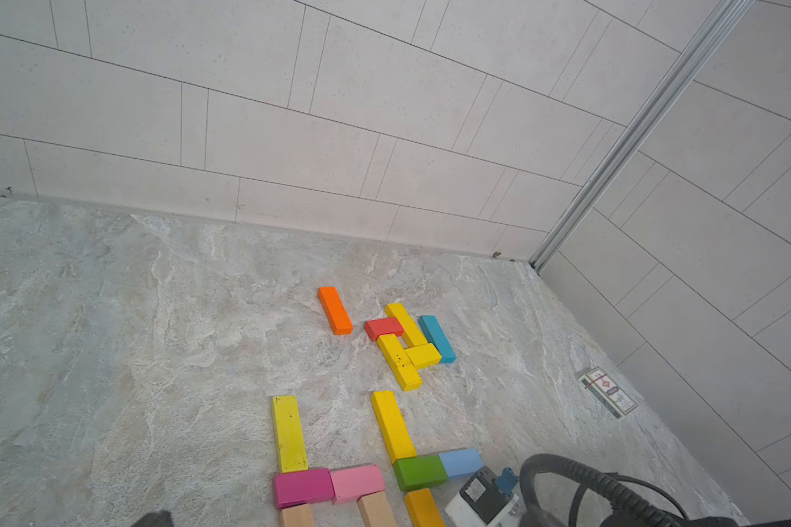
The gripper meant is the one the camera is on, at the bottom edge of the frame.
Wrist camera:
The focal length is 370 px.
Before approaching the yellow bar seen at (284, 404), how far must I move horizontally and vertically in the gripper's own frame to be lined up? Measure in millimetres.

You'd move 75 mm left and 196 mm down.

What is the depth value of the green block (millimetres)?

The camera is 430 mm from the green block.

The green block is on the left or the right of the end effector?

Right!

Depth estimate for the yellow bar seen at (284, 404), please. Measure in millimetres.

Close to 433 mm.

